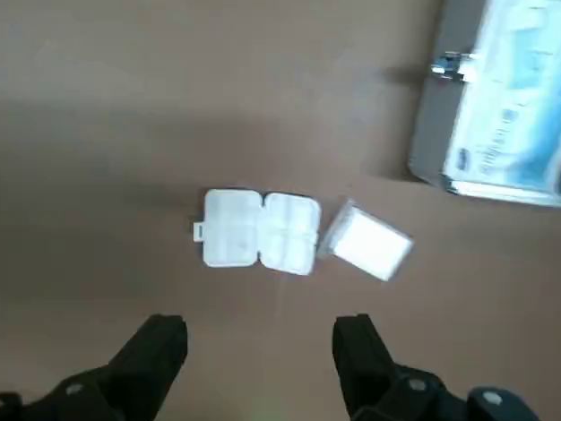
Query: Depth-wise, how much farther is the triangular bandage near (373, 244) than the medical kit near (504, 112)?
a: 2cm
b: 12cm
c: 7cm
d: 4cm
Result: b
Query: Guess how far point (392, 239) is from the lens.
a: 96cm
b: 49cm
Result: b
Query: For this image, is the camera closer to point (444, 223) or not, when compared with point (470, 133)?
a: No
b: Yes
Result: a
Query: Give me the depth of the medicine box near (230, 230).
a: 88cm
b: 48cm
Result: b
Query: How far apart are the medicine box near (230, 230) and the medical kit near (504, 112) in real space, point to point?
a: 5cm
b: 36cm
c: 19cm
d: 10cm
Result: b
